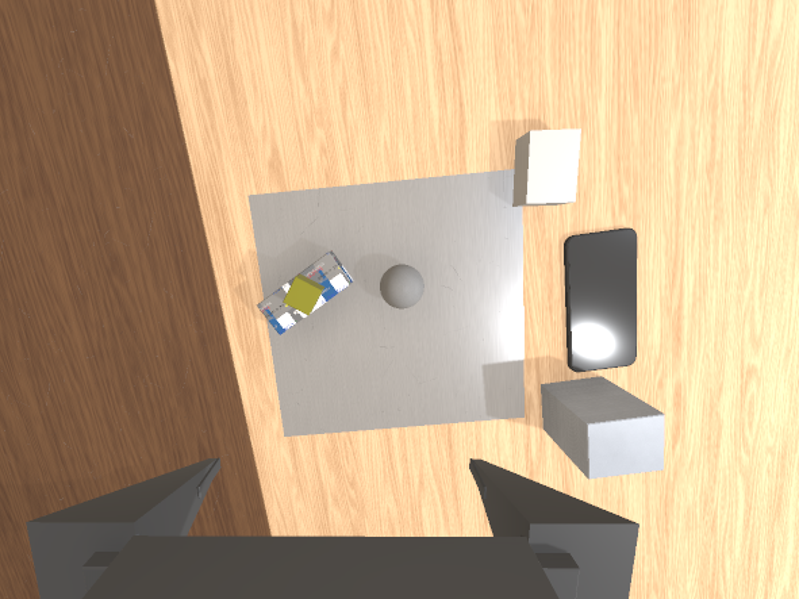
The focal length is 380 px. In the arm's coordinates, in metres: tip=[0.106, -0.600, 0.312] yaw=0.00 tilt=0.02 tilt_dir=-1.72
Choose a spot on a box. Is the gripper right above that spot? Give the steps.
Box: at (317, 273)
Where the gripper would land: (359, 328)
Offset right in the picture ≈ -0.038 m
Offset up in the picture ≈ 0.061 m
Picture right, in the arm's axes = (cos(yaw), sin(yaw)) = (cos(0.00), sin(0.00)) = (1.000, 0.000)
Picture up, in the arm's axes = (-sin(yaw), cos(yaw)) = (0.000, 1.000)
Move = offset right · picture right + offset up · picture up = -0.038 · (1.000, 0.000) + 0.061 · (0.000, 1.000) = (-0.038, 0.061) m
Target = tip + move = (0.106, -0.600) + (-0.038, 0.061) = (0.068, -0.539) m
Length of the move = √((-0.038)² + 0.061²) = 0.072 m
Lined up (within 0.02 m)? 0.072 ≥ 0.02, so no
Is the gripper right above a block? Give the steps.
Block: at (303, 294)
Where the gripper would land: (359, 328)
Offset right in the picture ≈ -0.047 m
Offset up in the picture ≈ 0.046 m
Picture right, in the arm's axes = (cos(yaw), sin(yaw)) = (cos(0.00), sin(0.00)) = (1.000, 0.000)
Picture up, in the arm's axes = (-sin(yaw), cos(yaw)) = (0.000, 1.000)
Move = offset right · picture right + offset up · picture up = -0.047 · (1.000, 0.000) + 0.046 · (0.000, 1.000) = (-0.047, 0.046) m
Target = tip + move = (0.106, -0.600) + (-0.047, 0.046) = (0.059, -0.554) m
Length of the move = √((-0.047)² + 0.046²) = 0.066 m
Lined up (within 0.02 m)? 0.066 ≥ 0.02, so no
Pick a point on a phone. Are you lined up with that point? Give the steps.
Phone: at (600, 299)
Where the gripper would land: (359, 328)
Offset right in the picture ≈ 0.243 m
Offset up in the picture ≈ 0.032 m
Picture right, in the arm's axes = (cos(yaw), sin(yaw)) = (cos(0.00), sin(0.00)) = (1.000, 0.000)
Picture up, in the arm's axes = (-sin(yaw), cos(yaw)) = (0.000, 1.000)
Move = offset right · picture right + offset up · picture up = 0.243 · (1.000, 0.000) + 0.032 · (0.000, 1.000) = (0.243, 0.032) m
Target = tip + move = (0.106, -0.600) + (0.243, 0.032) = (0.349, -0.568) m
Length of the move = √(0.243² + 0.032²) = 0.245 m
Lined up (within 0.02 m)? 0.245 ≥ 0.02, so no
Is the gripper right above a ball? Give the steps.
Ball: at (402, 285)
Where the gripper would land: (359, 328)
Offset right in the picture ≈ 0.040 m
Offset up in the picture ≈ 0.051 m
Picture right, in the arm's axes = (cos(yaw), sin(yaw)) = (cos(0.00), sin(0.00)) = (1.000, 0.000)
Picture up, in the arm's axes = (-sin(yaw), cos(yaw)) = (0.000, 1.000)
Move = offset right · picture right + offset up · picture up = 0.040 · (1.000, 0.000) + 0.051 · (0.000, 1.000) = (0.040, 0.051) m
Target = tip + move = (0.106, -0.600) + (0.040, 0.051) = (0.146, -0.549) m
Length of the move = √(0.040² + 0.051²) = 0.065 m
Lined up (within 0.02 m)? 0.065 ≥ 0.02, so no
